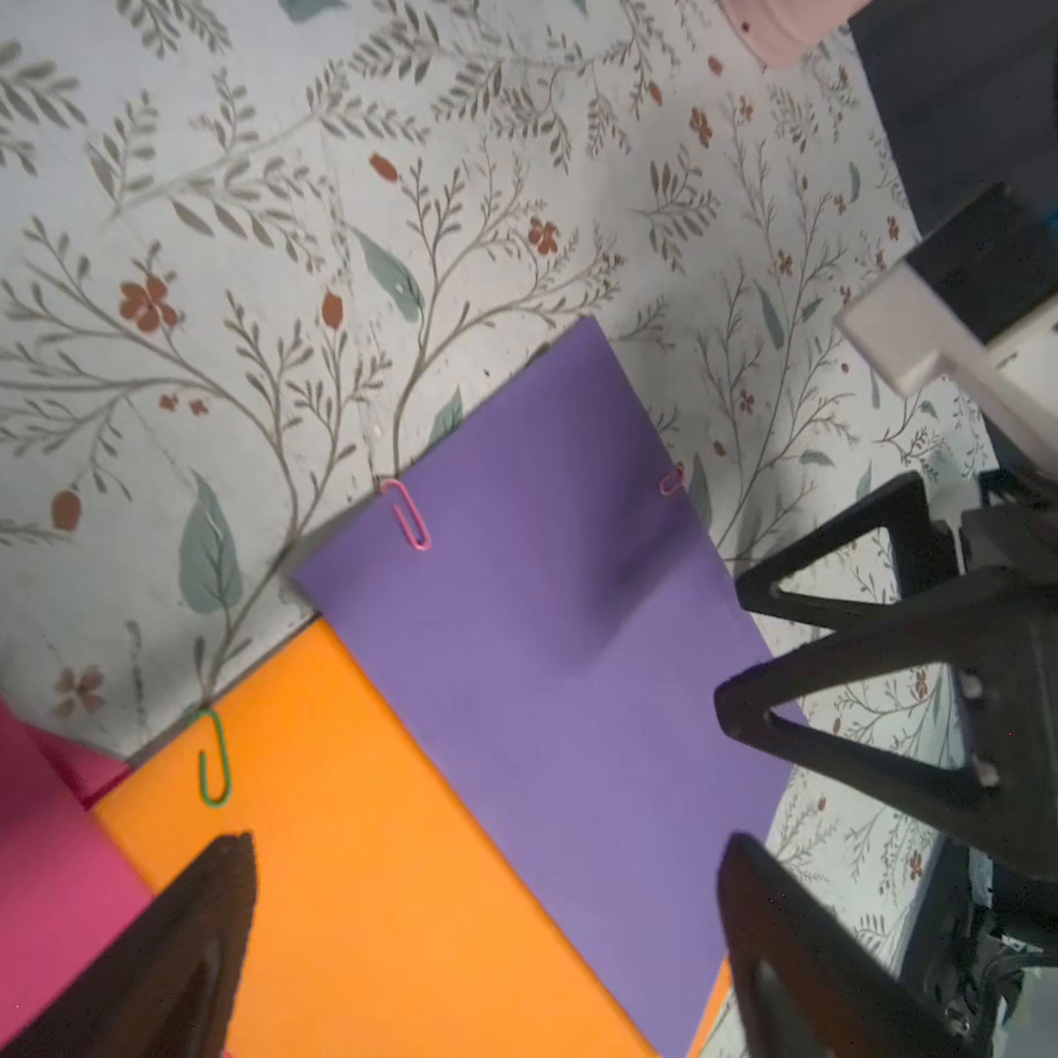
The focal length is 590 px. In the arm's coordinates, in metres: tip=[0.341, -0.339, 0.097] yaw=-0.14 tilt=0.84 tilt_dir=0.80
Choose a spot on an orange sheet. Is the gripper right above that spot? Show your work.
Orange sheet: pixel (367, 870)
Spot straight below the gripper: (321, 776)
Error right in the picture ≈ 0.014 m
Error up in the picture ≈ -0.025 m
Picture right, in the arm's axes = (cos(yaw), sin(yaw)) = (cos(-0.14), sin(-0.14)) = (0.990, -0.140)
Picture up, in the arm's axes = (-sin(yaw), cos(yaw)) = (0.140, 0.990)
Move = error right · picture right + error up · picture up = 0.014 · (0.990, -0.140) + (-0.025) · (0.140, 0.990) = (0.010, -0.027) m
Goal = tip + move = (0.341, -0.339) + (0.010, -0.027) = (0.351, -0.366) m
Distance to move = √(0.010² + (-0.027)²) = 0.029 m
Lined up (within 0.02 m)? 0.029 ≥ 0.02, so no
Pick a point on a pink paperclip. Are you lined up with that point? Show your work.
Pink paperclip: pixel (404, 521)
Spot straight below the gripper: (321, 776)
Error right in the picture ≈ 0.021 m
Error up in the picture ≈ 0.067 m
Picture right, in the arm's axes = (cos(yaw), sin(yaw)) = (cos(-0.14), sin(-0.14)) = (0.990, -0.140)
Picture up, in the arm's axes = (-sin(yaw), cos(yaw)) = (0.140, 0.990)
Move = error right · picture right + error up · picture up = 0.021 · (0.990, -0.140) + 0.067 · (0.140, 0.990) = (0.030, 0.063) m
Goal = tip + move = (0.341, -0.339) + (0.030, 0.063) = (0.371, -0.276) m
Distance to move = √(0.030² + 0.063²) = 0.070 m
Lined up (within 0.02 m)? 0.070 ≥ 0.02, so no
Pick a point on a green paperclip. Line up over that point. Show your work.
Green paperclip: pixel (214, 760)
Spot straight below the gripper: (321, 776)
Error right in the picture ≈ -0.027 m
Error up in the picture ≈ 0.006 m
Picture right, in the arm's axes = (cos(yaw), sin(yaw)) = (cos(-0.14), sin(-0.14)) = (0.990, -0.140)
Picture up, in the arm's axes = (-sin(yaw), cos(yaw)) = (0.140, 0.990)
Move = error right · picture right + error up · picture up = -0.027 · (0.990, -0.140) + 0.006 · (0.140, 0.990) = (-0.026, 0.010) m
Goal = tip + move = (0.341, -0.339) + (-0.026, 0.010) = (0.315, -0.329) m
Distance to move = √((-0.026)² + 0.010²) = 0.028 m
Lined up already (within 0.02 m)? 0.028 ≥ 0.02, so no
